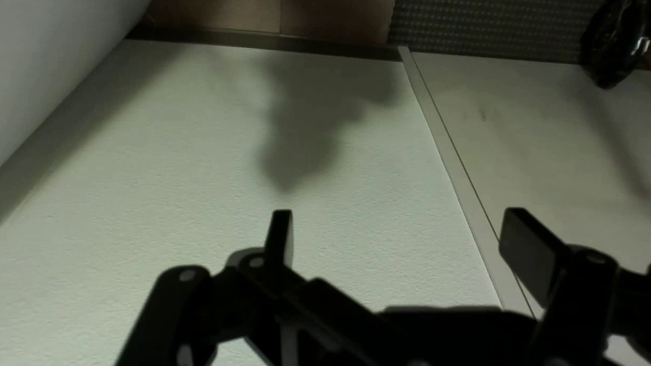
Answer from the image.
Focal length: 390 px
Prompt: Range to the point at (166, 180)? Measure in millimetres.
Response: 649 millimetres

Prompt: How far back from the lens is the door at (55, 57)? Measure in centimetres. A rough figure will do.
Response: 70 centimetres

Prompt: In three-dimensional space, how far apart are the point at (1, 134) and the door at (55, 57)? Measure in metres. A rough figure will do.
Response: 0.18 metres

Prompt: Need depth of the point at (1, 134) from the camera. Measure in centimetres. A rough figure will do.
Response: 60 centimetres

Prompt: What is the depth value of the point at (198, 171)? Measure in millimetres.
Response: 677 millimetres

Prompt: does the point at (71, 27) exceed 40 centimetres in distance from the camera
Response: yes

